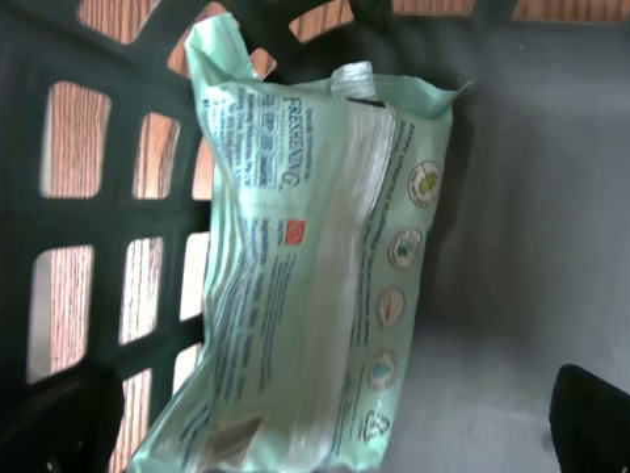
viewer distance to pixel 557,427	9.2 cm.
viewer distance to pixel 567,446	8.7 cm.
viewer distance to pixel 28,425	6.9 cm.
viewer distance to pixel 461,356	14.3 cm.
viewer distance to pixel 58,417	7.5 cm.
